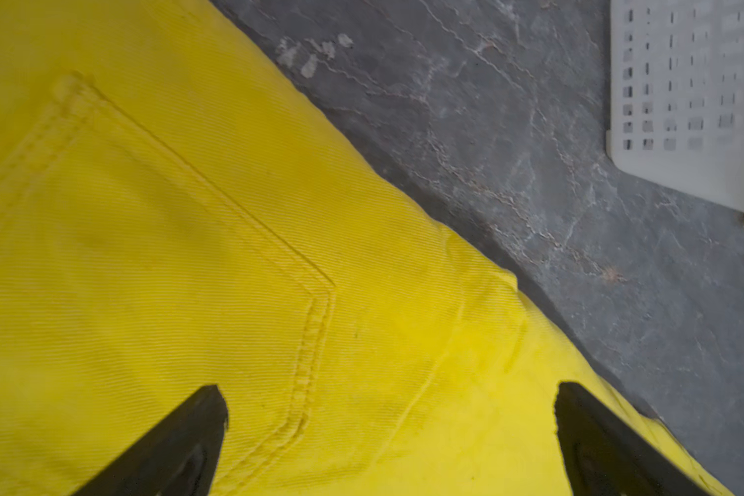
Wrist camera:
Starting from the current fingertip position, how should the arm move in the gripper frame to reach the white perforated basket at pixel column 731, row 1 (centimetres)? Use a full sentence.
Answer:
The displacement from the fingertips to the white perforated basket in the end-effector frame is 16.2 cm right, 10.2 cm up and 11.5 cm forward.
How much should the claw move across and up or down to aim at the big bright-yellow soft cloth trousers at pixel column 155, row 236 (centimetres)? Use a full sentence.
Answer:
For a straight-on approach to the big bright-yellow soft cloth trousers, shift the end effector 8.6 cm left and 2.5 cm up.
Quick one: depth of the big bright-yellow soft cloth trousers (centimetres)? Use a full sentence.
Answer:
In camera coordinates, the big bright-yellow soft cloth trousers has a depth of 12.7 cm.
